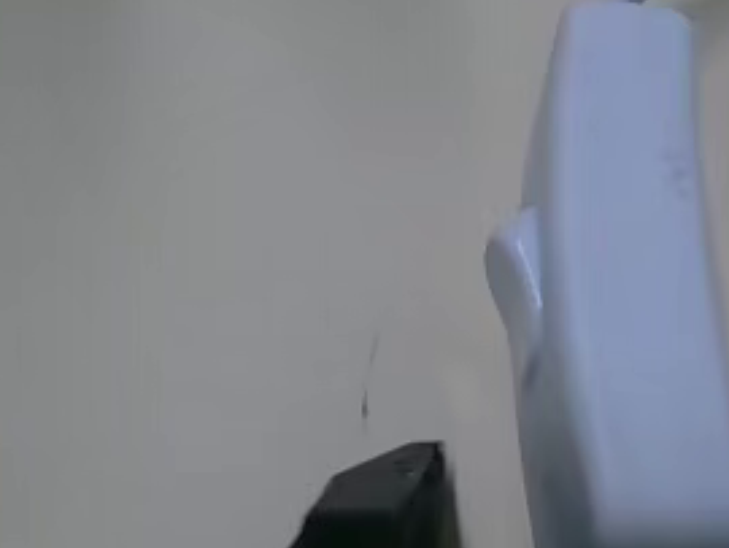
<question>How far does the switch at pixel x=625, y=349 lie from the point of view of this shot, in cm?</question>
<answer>8.3cm</answer>
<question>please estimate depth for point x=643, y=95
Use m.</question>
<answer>0.096m</answer>
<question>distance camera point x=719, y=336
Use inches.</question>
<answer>3.3in</answer>
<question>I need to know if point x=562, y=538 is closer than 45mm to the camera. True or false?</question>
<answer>false</answer>
